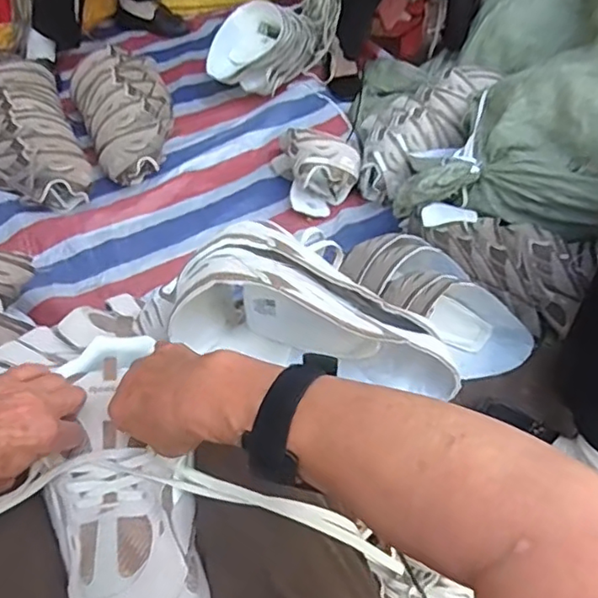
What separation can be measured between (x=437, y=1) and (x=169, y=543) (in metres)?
1.419

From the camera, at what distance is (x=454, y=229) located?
3.482 feet

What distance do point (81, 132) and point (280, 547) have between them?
4.167 feet

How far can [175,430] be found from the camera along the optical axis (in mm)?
346

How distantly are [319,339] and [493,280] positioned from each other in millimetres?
600

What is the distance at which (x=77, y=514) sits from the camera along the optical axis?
43.1 cm

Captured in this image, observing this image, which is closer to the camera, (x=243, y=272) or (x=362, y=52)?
(x=243, y=272)

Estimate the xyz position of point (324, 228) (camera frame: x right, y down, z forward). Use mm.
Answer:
(52, -146, 1208)

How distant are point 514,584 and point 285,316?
1.131 feet

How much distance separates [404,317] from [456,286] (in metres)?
0.524

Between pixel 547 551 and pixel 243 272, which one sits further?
pixel 243 272

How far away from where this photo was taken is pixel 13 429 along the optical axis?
1.190ft

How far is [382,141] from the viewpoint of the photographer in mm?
1235

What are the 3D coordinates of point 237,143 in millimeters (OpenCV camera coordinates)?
(-153, -381, 1412)

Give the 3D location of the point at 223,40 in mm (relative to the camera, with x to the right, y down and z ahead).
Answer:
(-193, -659, 1465)

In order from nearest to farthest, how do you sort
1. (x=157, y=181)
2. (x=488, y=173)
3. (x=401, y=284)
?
(x=401, y=284), (x=488, y=173), (x=157, y=181)

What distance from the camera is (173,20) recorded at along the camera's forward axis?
1.764 meters

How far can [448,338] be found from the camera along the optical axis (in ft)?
3.381

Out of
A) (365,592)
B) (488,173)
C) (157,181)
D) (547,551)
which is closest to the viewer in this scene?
(547,551)

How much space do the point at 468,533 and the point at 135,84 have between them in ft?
4.259

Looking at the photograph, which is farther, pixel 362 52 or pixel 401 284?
pixel 362 52

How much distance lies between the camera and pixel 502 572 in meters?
0.231

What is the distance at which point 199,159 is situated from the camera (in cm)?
138.3
